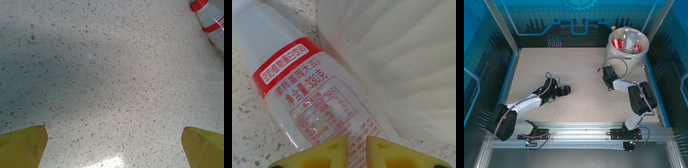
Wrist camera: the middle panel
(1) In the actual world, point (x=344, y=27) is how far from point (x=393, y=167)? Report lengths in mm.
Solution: ~84 millimetres
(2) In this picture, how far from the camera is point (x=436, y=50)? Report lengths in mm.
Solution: ~74 millimetres
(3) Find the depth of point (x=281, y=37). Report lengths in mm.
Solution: ~115 millimetres
